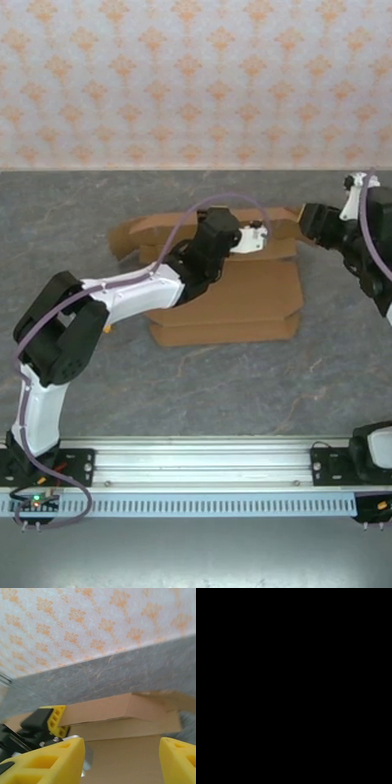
Input: Estimate the left/right move needed to align the gripper with the box at pixel column 123, row 728. [centimeters]
Output: 0.6 centimetres to the right
Input: Robot self-check: advance 30 centimetres in gripper direction; still short of the box at pixel column 123, row 728?
Output: No
